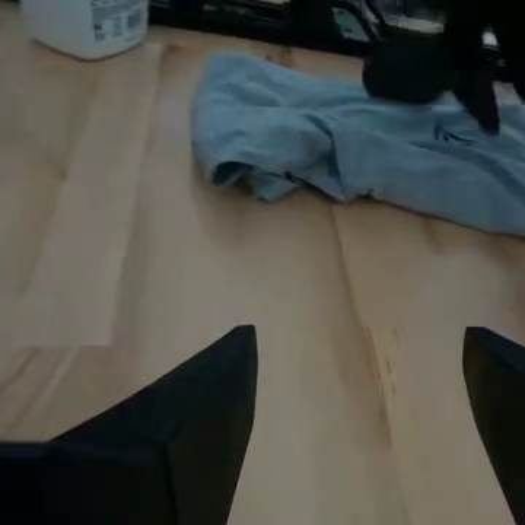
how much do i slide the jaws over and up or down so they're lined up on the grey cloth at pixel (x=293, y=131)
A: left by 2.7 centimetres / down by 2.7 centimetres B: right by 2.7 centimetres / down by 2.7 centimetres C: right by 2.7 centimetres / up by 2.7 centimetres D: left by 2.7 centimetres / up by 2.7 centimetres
D
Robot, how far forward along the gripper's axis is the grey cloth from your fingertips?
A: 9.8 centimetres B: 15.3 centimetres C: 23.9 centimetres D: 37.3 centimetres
C
